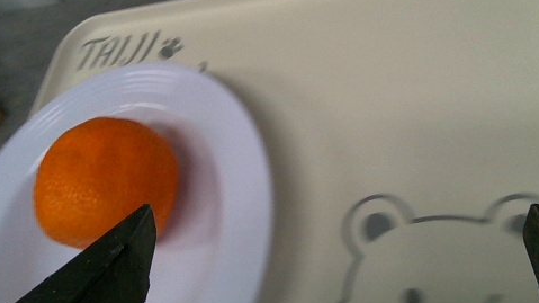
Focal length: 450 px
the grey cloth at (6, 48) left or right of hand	Left.
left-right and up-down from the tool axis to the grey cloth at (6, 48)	Left by 0.286 metres, then down by 0.089 metres.
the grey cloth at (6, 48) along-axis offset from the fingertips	0.327 metres.
